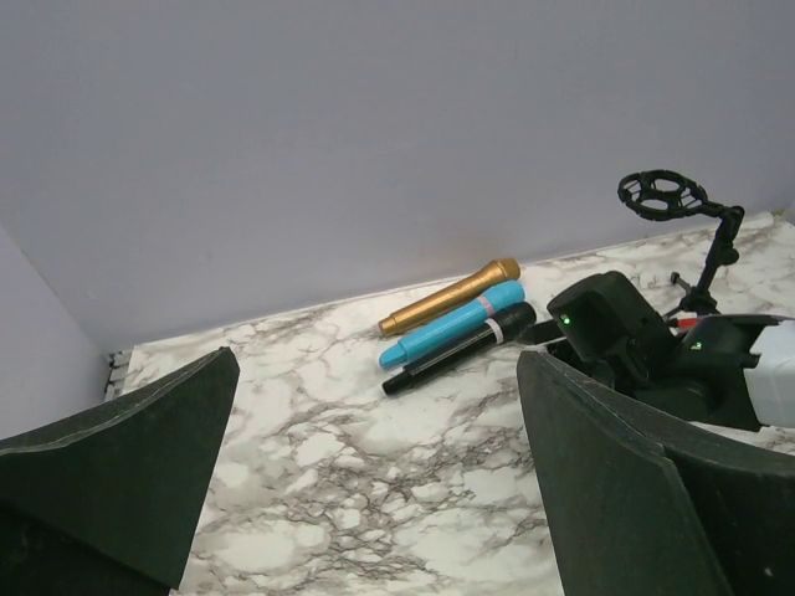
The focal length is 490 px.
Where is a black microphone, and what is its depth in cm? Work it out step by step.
Location: (509, 322)
Opposite edges: (383, 386), (534, 311)
Apparent size = sqrt((534 - 383)^2 + (386 - 311)^2) = 169 px
Actual size: about 23.3 cm
Distance = focal length * actual size / apparent size = 490 * 23.3 / 169 = 67.6 cm
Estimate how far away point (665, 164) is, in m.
0.74
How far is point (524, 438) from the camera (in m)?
0.57
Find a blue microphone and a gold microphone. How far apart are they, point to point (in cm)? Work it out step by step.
Blue microphone: at (503, 294), depth: about 69.0 cm
Gold microphone: at (503, 270), depth: about 72.8 cm
Gap in the image plane: about 3.9 cm
Depth gap = 72.8 - 69.0 = 3.8 cm
Distance = sqrt(gap in the image plane^2 + depth gap^2) = sqrt(3.9^2 + 3.8^2) = 5.4 cm
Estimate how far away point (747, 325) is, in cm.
35.5
